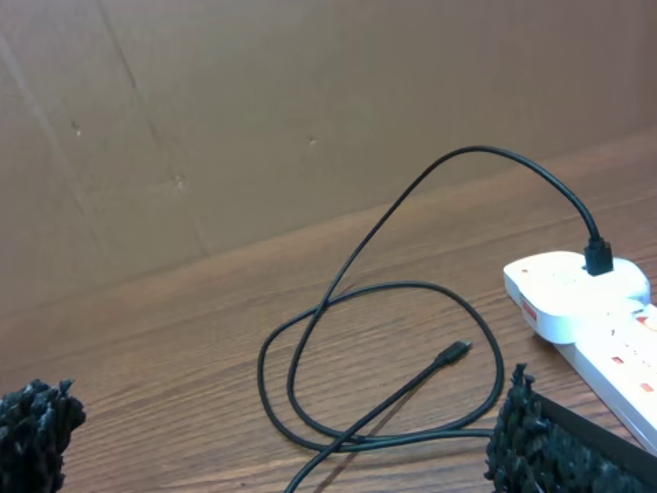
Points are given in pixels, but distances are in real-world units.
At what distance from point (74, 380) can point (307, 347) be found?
0.868 feet

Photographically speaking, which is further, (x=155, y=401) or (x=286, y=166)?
(x=286, y=166)

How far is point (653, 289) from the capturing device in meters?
0.36

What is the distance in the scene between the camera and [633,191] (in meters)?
0.48

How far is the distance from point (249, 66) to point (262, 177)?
14.3 centimetres

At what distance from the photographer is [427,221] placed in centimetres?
55.0

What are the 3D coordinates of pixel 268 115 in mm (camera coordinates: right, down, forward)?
(-78, -170, 571)

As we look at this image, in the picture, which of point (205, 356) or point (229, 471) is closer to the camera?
point (229, 471)

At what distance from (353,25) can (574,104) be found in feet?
0.99

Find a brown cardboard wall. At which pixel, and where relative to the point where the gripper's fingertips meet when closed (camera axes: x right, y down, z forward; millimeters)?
(195, 111), offset (-164, -209, 466)

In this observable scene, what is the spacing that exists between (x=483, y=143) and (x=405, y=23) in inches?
7.32

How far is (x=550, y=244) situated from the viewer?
1.446 feet

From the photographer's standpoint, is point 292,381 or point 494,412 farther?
point 292,381

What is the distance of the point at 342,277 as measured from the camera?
493 millimetres

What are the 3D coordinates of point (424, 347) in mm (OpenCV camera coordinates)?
(76, 81, 365)

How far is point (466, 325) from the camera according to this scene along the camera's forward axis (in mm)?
374

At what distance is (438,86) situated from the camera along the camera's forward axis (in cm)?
57.4

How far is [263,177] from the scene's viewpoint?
60.4cm
